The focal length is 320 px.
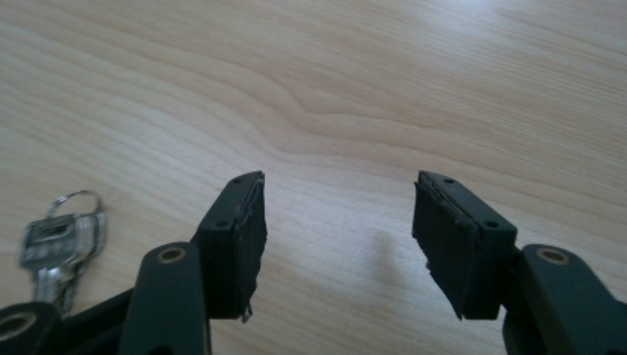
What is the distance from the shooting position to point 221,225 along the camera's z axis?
0.235ft

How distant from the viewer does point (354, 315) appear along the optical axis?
0.405ft

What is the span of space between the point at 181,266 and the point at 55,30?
0.668 feet

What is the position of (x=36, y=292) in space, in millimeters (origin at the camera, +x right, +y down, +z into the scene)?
(-104, 43, 120)

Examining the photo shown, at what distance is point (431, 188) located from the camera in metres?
0.089

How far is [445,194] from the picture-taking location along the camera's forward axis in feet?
0.275

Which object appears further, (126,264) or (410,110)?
(410,110)

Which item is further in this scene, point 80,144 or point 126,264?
point 80,144

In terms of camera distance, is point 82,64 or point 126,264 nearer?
point 126,264

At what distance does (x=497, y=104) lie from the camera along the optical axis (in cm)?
16.0

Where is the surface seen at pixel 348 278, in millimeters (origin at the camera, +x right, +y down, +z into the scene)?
(14, 41, 129)

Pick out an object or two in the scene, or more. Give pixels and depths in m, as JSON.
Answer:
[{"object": "key", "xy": [59, 241], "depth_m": 0.125}]

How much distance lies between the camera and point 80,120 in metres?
0.161

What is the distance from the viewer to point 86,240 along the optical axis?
0.129m

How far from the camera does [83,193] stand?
14.6 centimetres

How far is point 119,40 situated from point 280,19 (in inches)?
3.66

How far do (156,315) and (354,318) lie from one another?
0.088 m

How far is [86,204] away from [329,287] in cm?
11.4
